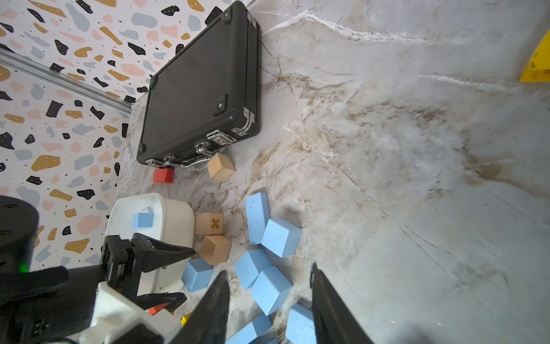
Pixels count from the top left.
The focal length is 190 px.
(1) How far is the white bin seen at 175,214 from me, looking through this camera?
[A] 53.5 cm
[B] 31.9 cm
Solution: [B] 31.9 cm
(2) By how much, and which way, is the white bin seen at 175,214 off to the side of the gripper?
[A] 16.0 cm to the right
[B] 16.0 cm to the left
Solution: [B] 16.0 cm to the left
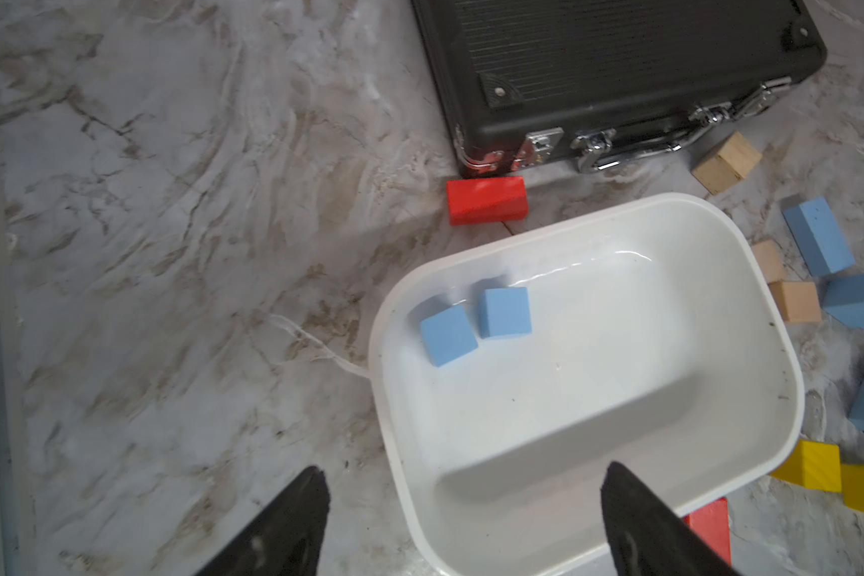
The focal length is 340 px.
(3) How far is the white tub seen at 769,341 from me, looking through this camera?
[A] 5.5 cm
[B] 10.8 cm
[C] 21.3 cm
Solution: [C] 21.3 cm
(4) By how much, and which way, is the white tub off to the side of the gripper?
[A] 19.3 cm to the left
[B] 19.3 cm to the right
Solution: [B] 19.3 cm to the right
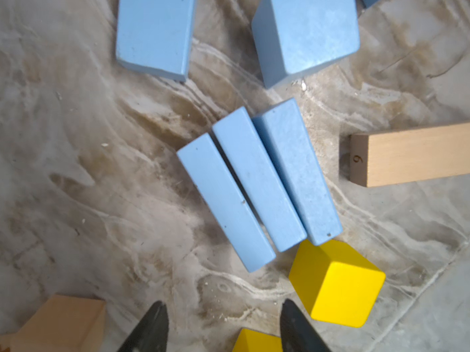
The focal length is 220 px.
(5) How far is the yellow cube from me, looking through this camera?
[A] 10.3 cm
[B] 15.0 cm
Solution: [A] 10.3 cm
(6) By how much, and which way, is the yellow cube off to the side of the gripper?
[A] 5.2 cm to the right
[B] 5.2 cm to the left
Solution: [A] 5.2 cm to the right
